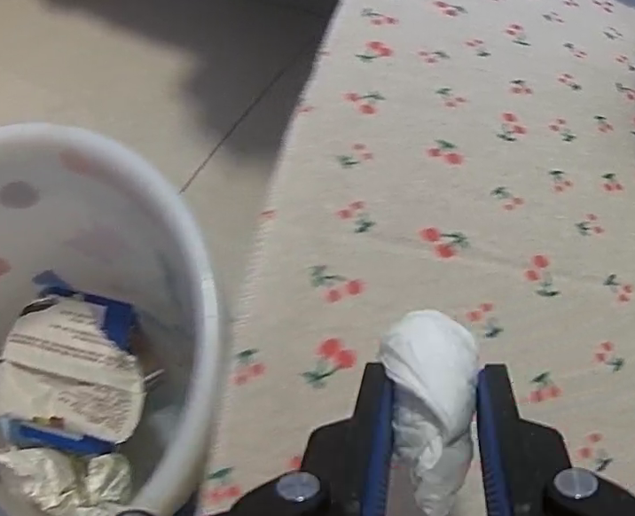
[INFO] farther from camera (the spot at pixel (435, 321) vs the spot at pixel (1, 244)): spot at pixel (1, 244)
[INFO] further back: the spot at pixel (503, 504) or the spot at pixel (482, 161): spot at pixel (482, 161)
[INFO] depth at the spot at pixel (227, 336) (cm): 18.9
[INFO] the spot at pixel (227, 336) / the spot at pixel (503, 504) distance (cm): 13.1
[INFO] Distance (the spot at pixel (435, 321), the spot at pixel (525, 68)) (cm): 19.7
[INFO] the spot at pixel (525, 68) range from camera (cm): 26.3
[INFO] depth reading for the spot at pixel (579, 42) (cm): 28.3
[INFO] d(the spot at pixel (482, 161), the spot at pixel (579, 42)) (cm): 13.3
